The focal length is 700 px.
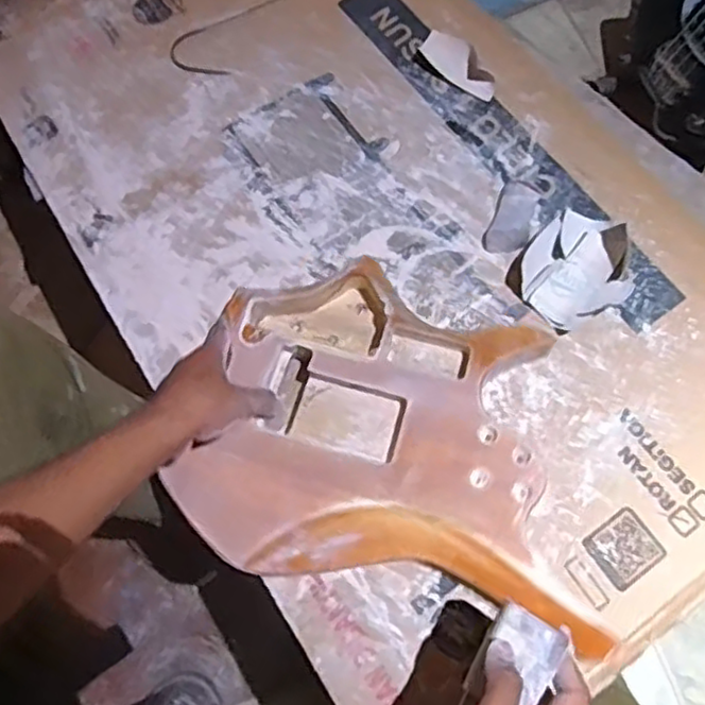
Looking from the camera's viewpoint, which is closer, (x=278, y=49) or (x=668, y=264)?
(x=668, y=264)

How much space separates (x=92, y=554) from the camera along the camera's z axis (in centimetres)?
99.9

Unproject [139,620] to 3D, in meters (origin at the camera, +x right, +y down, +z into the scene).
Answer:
(-0.285, 0.357, 0.987)

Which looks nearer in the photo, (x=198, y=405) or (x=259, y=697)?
(x=198, y=405)

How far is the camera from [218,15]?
80.1 cm

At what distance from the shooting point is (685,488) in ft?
2.001

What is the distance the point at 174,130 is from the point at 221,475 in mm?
389

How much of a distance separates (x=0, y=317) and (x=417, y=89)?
48.2cm

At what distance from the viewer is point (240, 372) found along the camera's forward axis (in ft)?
2.017

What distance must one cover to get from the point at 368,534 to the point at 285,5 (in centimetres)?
60.0

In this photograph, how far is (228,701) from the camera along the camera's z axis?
943 mm

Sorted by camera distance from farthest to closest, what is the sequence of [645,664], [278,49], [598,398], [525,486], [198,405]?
[645,664], [278,49], [598,398], [525,486], [198,405]

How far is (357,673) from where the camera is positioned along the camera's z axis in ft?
1.894

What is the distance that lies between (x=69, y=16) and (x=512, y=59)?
0.529 metres

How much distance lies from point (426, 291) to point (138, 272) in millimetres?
286

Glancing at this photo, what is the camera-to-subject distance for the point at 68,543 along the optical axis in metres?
0.434

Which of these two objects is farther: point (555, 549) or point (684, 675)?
point (684, 675)

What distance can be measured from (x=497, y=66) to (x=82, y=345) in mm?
746

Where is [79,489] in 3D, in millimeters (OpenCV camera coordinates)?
(-165, 82, 439)

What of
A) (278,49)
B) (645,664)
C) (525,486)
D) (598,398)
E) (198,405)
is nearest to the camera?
(198,405)

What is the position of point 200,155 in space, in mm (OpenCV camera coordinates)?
(-164, -212, 745)

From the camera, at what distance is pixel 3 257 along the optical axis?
44.32 inches

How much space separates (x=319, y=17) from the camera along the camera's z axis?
2.590ft
